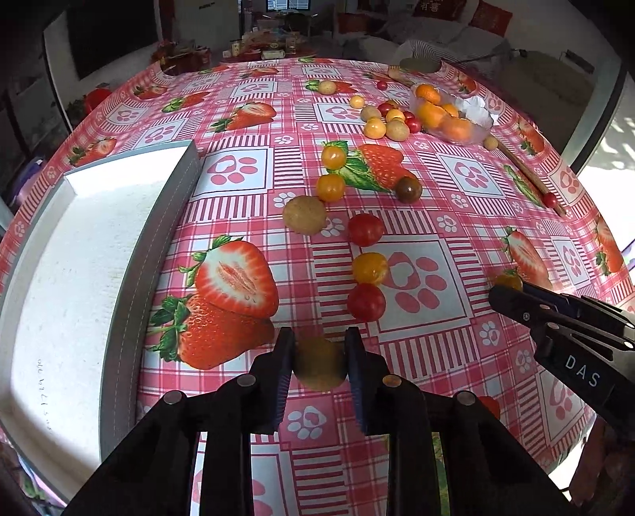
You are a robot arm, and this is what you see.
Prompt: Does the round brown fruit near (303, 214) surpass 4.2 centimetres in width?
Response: no

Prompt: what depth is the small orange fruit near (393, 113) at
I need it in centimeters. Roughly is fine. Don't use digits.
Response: twenty-four centimetres

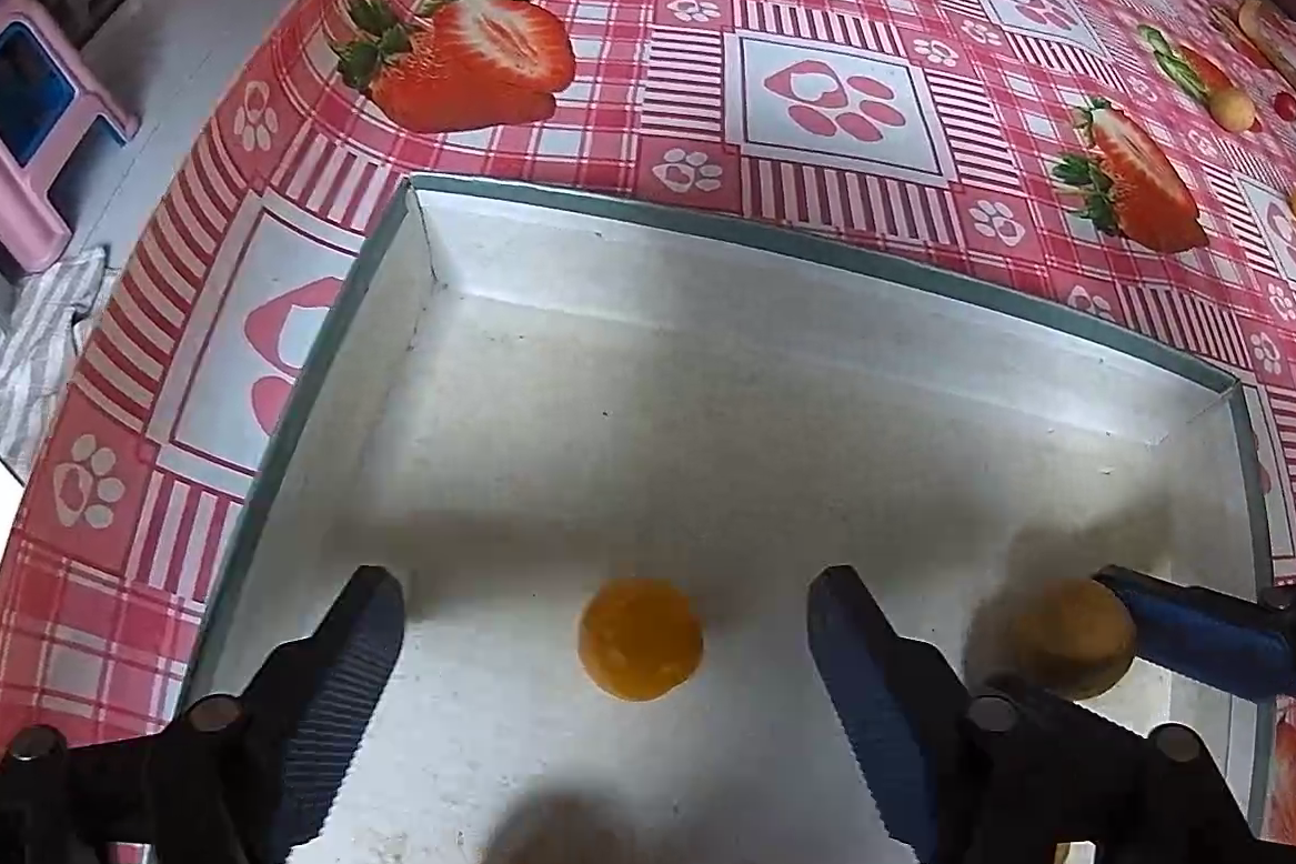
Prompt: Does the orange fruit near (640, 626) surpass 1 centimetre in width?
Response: yes

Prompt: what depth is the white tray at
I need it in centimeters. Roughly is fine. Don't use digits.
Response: fifteen centimetres

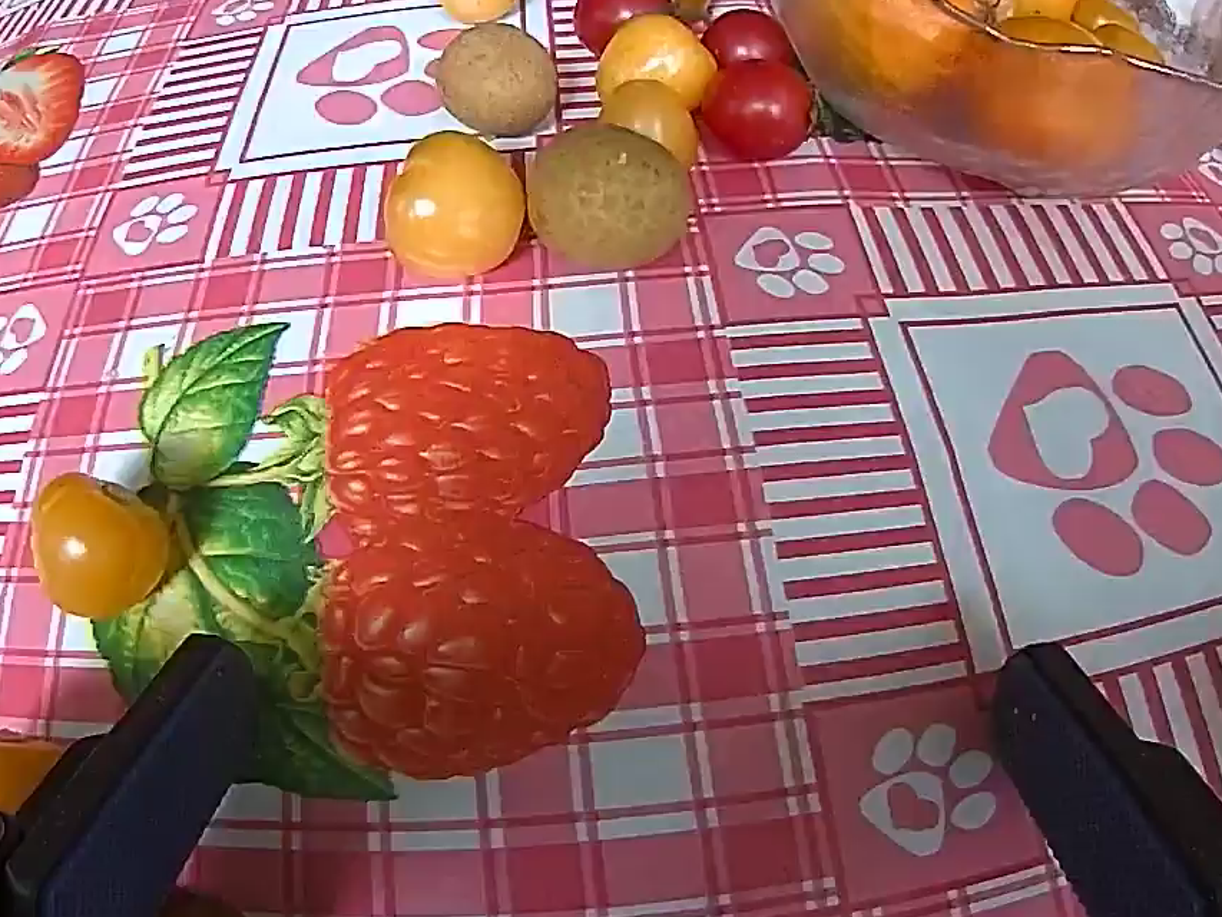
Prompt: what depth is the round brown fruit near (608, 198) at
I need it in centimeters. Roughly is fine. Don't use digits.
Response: fourteen centimetres

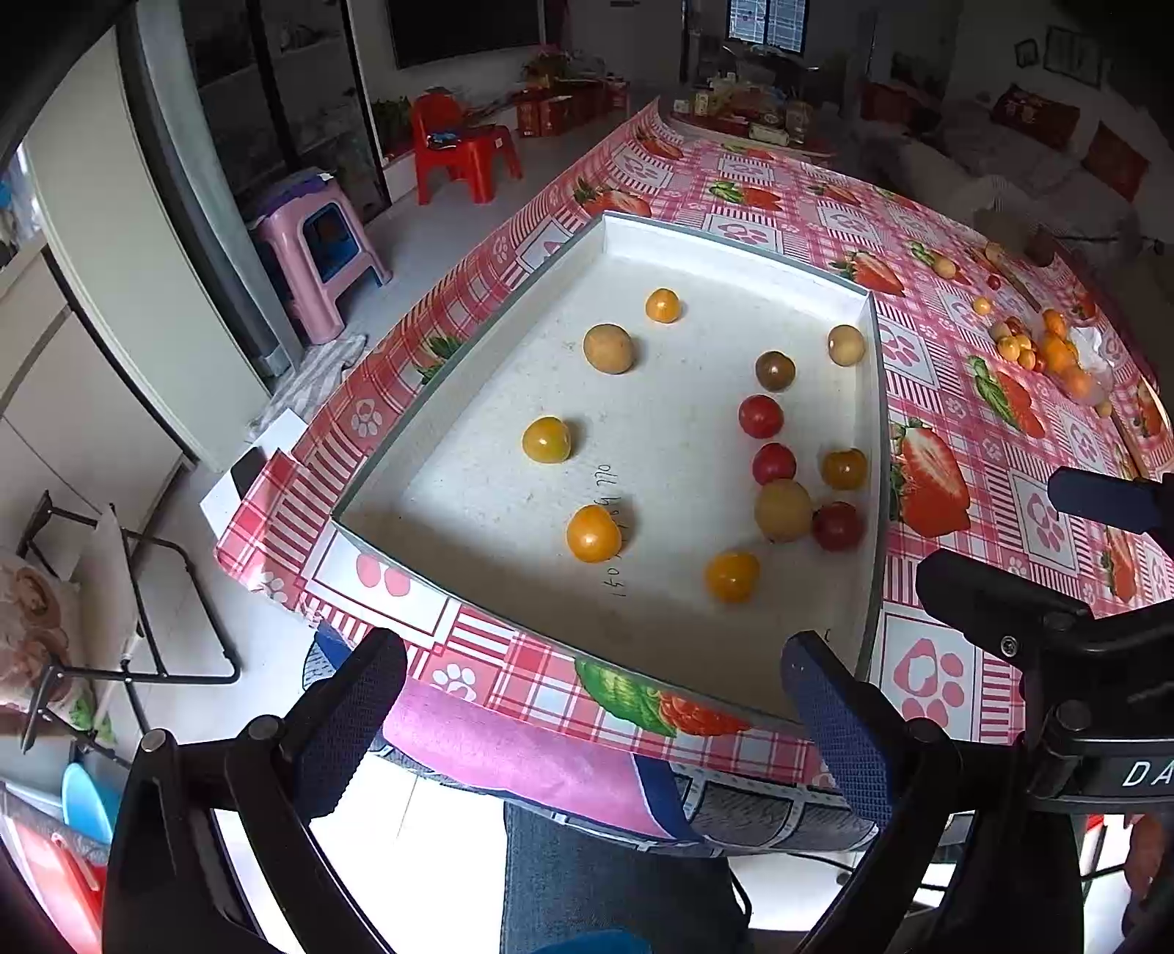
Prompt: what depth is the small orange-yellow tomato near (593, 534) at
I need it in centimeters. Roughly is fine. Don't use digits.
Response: seventeen centimetres

